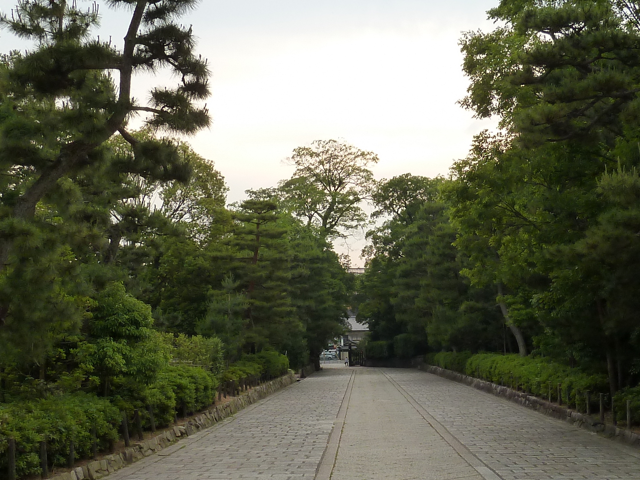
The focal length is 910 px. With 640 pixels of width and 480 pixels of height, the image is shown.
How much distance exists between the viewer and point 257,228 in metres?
34.9

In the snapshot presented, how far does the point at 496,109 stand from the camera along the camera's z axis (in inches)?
794

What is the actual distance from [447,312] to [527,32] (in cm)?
2933

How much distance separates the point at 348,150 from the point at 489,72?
38.9 meters

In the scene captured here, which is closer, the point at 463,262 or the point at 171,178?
the point at 171,178

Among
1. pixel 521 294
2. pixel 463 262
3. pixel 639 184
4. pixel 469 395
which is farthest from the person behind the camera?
pixel 463 262

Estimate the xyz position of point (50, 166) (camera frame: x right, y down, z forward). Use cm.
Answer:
(-342, -92, 1196)

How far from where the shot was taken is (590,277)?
1571cm

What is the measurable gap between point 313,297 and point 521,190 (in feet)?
88.4

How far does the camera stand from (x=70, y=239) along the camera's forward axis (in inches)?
505

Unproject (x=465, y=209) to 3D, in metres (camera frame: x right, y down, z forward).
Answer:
(3.55, -0.72, 22.14)

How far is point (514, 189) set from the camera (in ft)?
65.8

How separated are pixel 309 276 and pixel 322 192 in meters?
13.5

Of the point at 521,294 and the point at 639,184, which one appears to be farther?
the point at 521,294

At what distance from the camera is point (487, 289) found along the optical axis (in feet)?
128

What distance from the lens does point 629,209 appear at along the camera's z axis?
12.3 m

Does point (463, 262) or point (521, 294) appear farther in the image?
point (463, 262)

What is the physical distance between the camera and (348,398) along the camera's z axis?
29.4m

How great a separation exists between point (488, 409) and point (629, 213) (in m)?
13.3

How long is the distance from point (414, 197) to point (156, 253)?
27475 mm

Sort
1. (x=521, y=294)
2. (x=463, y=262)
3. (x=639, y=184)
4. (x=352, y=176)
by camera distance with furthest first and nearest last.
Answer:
1. (x=352, y=176)
2. (x=463, y=262)
3. (x=521, y=294)
4. (x=639, y=184)

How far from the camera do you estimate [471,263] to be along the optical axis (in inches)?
1189

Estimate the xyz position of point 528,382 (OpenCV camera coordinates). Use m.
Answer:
(6.12, 4.18, 26.25)
